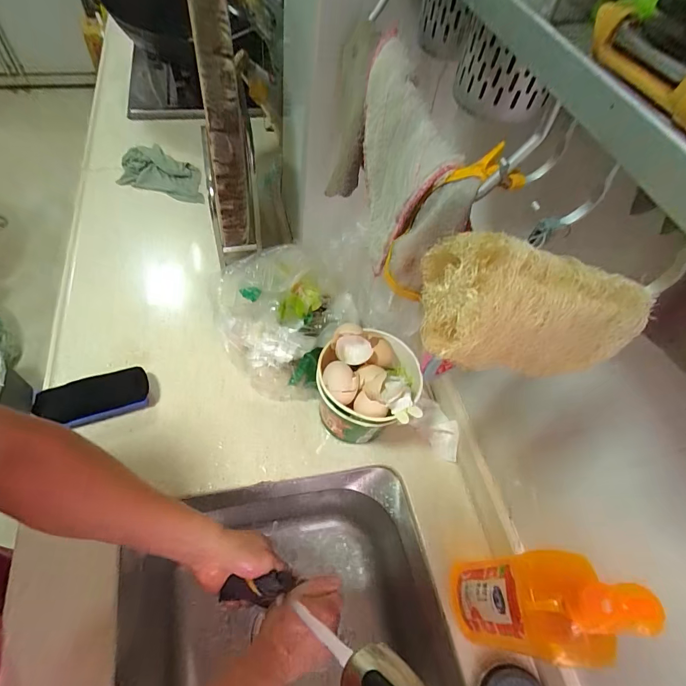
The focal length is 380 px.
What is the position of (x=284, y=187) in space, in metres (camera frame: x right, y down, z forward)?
(-0.137, -0.339, 0.860)

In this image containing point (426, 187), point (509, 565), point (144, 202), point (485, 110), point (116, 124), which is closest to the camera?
point (426, 187)

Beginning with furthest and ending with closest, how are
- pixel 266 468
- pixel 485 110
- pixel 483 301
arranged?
pixel 266 468 → pixel 485 110 → pixel 483 301

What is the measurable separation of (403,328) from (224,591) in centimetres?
42.2

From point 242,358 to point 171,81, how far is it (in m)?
0.927

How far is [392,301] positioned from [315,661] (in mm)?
467

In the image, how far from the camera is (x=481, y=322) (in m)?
0.146

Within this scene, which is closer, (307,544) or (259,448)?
(259,448)

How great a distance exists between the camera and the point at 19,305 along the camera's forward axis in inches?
62.42

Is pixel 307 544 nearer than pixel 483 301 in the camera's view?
No

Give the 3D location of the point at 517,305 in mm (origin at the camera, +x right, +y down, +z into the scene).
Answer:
(63, -12, 146)

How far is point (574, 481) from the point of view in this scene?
0.386 metres

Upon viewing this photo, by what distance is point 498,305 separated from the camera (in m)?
0.143

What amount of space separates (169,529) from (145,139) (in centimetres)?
90.9

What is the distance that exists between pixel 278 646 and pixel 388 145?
507mm

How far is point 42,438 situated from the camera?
319 mm

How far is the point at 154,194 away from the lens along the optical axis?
806mm

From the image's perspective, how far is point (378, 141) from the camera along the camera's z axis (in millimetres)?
337

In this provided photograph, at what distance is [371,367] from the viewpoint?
0.487 m

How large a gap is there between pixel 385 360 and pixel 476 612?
0.299 meters

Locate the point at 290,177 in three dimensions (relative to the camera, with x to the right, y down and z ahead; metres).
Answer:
(-0.117, -0.347, 0.830)

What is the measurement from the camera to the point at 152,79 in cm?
210.6

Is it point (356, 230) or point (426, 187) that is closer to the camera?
point (426, 187)
